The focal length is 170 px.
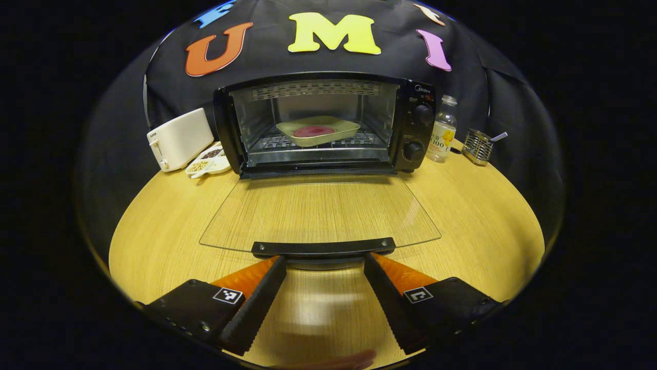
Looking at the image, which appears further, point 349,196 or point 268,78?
point 349,196

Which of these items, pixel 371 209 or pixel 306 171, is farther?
pixel 306 171

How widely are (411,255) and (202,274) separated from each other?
264mm

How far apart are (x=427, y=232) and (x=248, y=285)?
21.6cm

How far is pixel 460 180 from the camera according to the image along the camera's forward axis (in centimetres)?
27.6

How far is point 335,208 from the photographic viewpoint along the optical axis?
23.0 cm

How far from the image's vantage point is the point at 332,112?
437 millimetres

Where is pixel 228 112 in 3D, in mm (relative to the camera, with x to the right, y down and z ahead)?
(-151, -132, 194)

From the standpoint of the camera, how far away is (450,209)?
0.702 ft

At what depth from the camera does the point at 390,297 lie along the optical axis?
0.075 meters

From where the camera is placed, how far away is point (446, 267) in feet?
0.450

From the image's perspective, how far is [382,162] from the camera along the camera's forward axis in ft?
0.885

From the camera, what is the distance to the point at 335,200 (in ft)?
0.799

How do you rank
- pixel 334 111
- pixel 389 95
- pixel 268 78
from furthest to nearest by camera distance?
pixel 334 111 > pixel 389 95 > pixel 268 78

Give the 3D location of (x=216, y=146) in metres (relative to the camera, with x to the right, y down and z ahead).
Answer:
(-0.360, -0.157, 0.436)

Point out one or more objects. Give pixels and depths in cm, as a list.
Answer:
- handle (323, 246): 15.6 cm
- oven (328, 123): 34.5 cm

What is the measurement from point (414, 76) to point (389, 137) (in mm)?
487

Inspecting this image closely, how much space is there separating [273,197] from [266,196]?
0.014 meters
